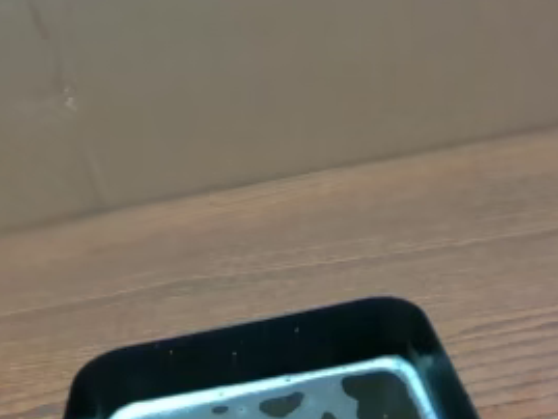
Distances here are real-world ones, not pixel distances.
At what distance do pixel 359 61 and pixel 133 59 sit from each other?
19.5 cm

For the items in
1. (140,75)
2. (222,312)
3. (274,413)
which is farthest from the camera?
(140,75)

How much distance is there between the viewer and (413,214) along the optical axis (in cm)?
53.3

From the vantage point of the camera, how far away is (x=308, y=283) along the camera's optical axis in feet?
1.548

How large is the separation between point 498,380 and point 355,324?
7.7cm

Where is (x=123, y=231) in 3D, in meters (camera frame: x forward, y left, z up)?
(0.602, 0.142, -0.020)

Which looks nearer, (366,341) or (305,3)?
(366,341)

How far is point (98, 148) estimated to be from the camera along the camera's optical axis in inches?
24.10

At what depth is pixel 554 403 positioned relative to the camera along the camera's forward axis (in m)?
0.341

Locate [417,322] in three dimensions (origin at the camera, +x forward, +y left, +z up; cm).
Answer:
(36.7, -7.3, -6.0)

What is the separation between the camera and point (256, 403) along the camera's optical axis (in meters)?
0.364

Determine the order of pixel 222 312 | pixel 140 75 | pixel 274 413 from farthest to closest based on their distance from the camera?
pixel 140 75 → pixel 222 312 → pixel 274 413

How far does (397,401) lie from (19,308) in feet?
1.015

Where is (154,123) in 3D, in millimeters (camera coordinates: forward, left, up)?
(603, 114, 78)

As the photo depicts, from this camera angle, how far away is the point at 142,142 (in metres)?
0.611

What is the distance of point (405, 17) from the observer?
57.2cm

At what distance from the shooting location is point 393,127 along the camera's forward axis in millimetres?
617

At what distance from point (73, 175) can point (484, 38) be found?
384 millimetres

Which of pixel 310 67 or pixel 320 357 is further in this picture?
pixel 310 67

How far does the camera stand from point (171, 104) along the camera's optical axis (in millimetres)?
597

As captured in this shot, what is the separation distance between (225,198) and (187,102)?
0.311ft

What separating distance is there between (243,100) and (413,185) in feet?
0.537

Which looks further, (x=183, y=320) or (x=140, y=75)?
(x=140, y=75)
